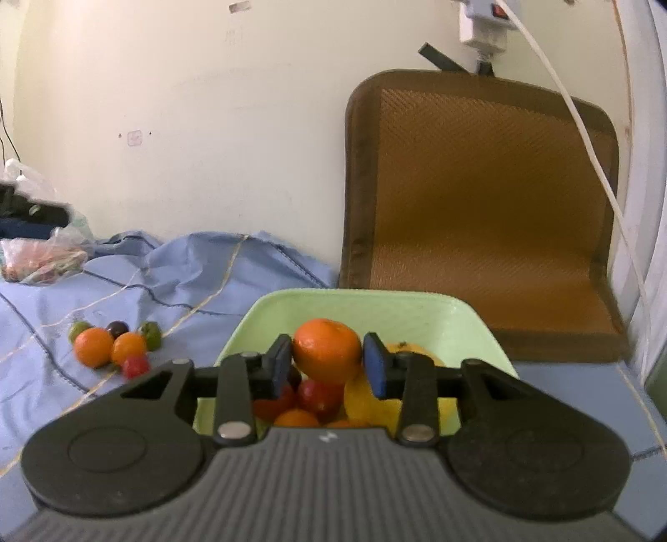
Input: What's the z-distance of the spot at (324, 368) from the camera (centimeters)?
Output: around 12.6 cm
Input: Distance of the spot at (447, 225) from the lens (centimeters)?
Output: around 34.5 cm
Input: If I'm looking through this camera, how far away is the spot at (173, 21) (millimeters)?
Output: around 320 mm
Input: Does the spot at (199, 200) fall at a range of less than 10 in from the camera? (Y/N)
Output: N
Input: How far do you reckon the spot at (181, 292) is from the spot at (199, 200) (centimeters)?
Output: around 14.2 cm
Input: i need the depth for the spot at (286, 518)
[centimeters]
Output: around 3.5 cm
